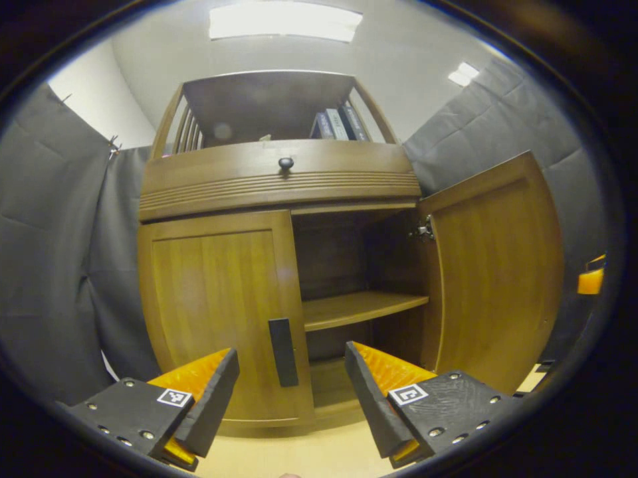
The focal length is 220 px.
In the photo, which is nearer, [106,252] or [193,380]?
[193,380]

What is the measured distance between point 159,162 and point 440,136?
1240 millimetres

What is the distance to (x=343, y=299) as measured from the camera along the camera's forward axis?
553 mm

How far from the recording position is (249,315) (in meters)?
0.311

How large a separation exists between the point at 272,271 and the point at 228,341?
16.1 centimetres

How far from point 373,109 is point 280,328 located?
708 mm

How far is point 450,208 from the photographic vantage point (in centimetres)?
33.9

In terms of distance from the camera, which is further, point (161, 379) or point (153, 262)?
point (153, 262)

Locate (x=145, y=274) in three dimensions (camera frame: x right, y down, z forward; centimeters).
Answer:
(-29.7, 7.0, 27.3)

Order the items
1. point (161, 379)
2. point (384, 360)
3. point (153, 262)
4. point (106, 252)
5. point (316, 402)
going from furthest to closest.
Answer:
point (106, 252) > point (316, 402) > point (153, 262) > point (384, 360) > point (161, 379)

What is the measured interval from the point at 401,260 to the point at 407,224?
108 mm

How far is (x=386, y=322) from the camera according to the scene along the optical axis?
617 millimetres

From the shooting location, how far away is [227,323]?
0.301 metres

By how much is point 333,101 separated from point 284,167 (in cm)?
59.4

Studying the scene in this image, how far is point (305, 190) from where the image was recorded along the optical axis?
367mm

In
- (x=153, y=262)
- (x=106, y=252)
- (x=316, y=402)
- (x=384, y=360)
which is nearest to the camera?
(x=384, y=360)

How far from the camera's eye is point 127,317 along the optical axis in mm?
544

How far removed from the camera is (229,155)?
14.03 inches

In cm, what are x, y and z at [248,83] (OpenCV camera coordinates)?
(-21.7, -62.9, 53.0)

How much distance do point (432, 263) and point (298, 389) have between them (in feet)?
1.283

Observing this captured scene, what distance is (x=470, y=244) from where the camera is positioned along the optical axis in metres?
0.300

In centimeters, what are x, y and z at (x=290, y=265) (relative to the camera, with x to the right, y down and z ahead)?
(-4.5, 4.9, 33.8)

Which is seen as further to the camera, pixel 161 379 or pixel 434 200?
pixel 434 200
